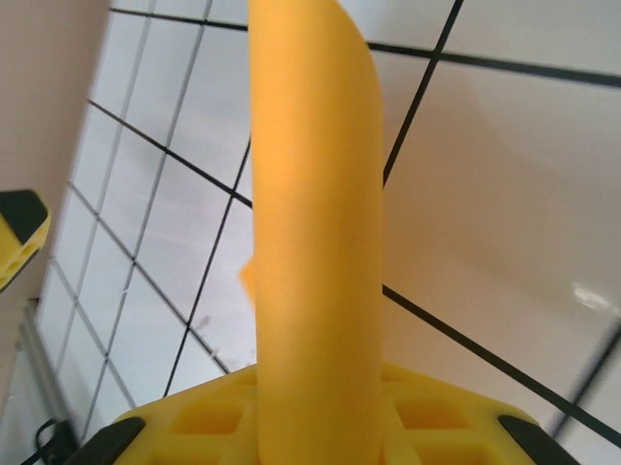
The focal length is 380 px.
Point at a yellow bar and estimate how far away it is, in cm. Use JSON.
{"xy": [313, 77], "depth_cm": 4.9}
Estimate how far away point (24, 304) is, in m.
0.54
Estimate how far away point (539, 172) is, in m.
0.13
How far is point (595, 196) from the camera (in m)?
0.12
